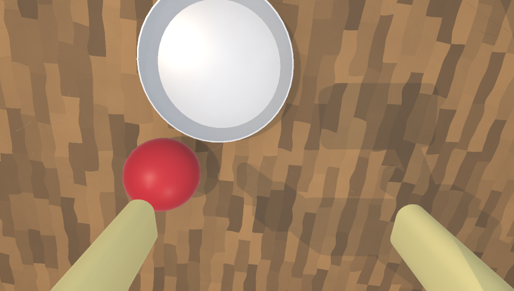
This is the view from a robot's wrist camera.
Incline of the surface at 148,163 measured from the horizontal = 37°
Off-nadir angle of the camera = 17°
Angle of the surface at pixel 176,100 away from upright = 90°
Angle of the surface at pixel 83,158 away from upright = 90°
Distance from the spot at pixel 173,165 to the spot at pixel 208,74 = 8 cm
